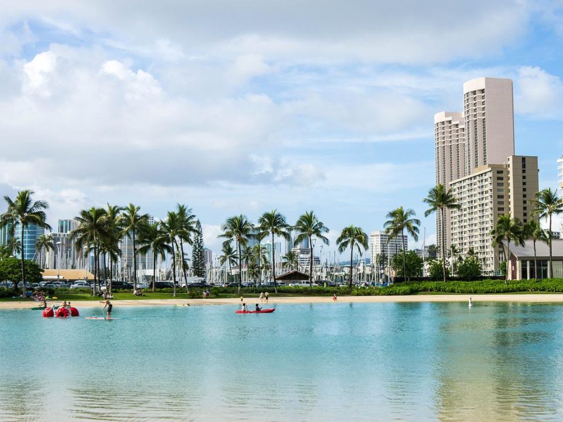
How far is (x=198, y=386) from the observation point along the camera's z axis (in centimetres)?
2312

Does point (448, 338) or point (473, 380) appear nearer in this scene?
point (473, 380)

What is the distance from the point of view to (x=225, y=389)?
22.2 m

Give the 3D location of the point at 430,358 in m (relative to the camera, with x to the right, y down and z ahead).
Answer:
(6.81, 6.77, 28.93)

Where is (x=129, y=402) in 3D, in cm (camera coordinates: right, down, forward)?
(-462, 589, 2044)

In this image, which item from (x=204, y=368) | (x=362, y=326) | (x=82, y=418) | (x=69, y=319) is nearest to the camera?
(x=82, y=418)

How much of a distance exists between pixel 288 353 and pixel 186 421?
1588cm

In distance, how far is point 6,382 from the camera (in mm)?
24629

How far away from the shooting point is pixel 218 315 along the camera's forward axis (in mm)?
63571

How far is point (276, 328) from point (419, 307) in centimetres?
2697

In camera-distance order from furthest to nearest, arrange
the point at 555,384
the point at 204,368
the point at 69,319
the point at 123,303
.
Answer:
1. the point at 123,303
2. the point at 69,319
3. the point at 204,368
4. the point at 555,384

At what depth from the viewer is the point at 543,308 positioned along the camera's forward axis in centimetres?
6276

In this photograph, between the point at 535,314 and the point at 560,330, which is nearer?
the point at 560,330

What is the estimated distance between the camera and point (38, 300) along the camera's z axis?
256 ft

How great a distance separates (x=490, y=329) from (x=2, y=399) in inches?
1229

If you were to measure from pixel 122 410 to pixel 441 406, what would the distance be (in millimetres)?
9215

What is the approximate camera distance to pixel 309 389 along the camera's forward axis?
21.7 m

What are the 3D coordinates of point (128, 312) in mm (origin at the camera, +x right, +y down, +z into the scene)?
(-15728, 10557, 69096)

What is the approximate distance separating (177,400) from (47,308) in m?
45.1

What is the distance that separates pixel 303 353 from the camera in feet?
107

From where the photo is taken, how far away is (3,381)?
82.2 ft

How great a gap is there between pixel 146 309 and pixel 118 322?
1828 centimetres

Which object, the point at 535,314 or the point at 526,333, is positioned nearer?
the point at 526,333
